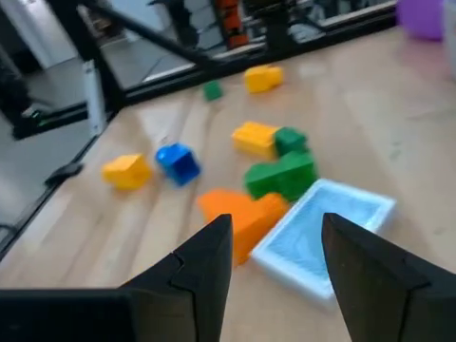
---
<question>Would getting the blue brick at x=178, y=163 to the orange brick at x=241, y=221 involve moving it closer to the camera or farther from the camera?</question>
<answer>closer</answer>
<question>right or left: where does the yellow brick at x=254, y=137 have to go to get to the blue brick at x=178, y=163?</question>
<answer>left</answer>
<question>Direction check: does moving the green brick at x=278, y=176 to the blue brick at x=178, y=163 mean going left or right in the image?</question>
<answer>left</answer>
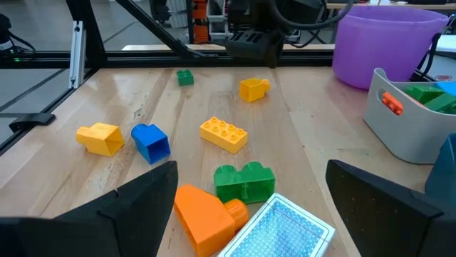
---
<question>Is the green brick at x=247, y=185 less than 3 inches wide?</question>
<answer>yes</answer>
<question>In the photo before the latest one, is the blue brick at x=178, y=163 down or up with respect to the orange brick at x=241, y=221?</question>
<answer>up</answer>
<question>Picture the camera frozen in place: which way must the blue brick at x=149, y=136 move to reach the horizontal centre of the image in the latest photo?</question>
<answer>right</answer>
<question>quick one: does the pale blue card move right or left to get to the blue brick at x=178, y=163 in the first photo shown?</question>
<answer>left</answer>
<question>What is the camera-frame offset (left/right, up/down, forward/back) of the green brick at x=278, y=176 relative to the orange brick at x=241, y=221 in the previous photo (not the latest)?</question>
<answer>1.2 inches to the right, then 1.3 inches up, then 1.2 inches forward</answer>
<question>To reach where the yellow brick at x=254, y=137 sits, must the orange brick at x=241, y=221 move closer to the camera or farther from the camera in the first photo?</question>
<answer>farther</answer>
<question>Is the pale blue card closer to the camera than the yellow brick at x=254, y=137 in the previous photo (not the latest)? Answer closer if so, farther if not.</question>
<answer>closer</answer>
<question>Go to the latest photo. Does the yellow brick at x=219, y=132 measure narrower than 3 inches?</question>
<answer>yes</answer>
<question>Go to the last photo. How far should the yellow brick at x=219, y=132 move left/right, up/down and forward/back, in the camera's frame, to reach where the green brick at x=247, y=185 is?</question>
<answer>1.3 inches to the right, then 2.1 inches down, then 3.3 inches back</answer>
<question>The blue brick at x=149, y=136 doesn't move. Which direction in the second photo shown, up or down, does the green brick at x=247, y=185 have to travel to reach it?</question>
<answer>up</answer>
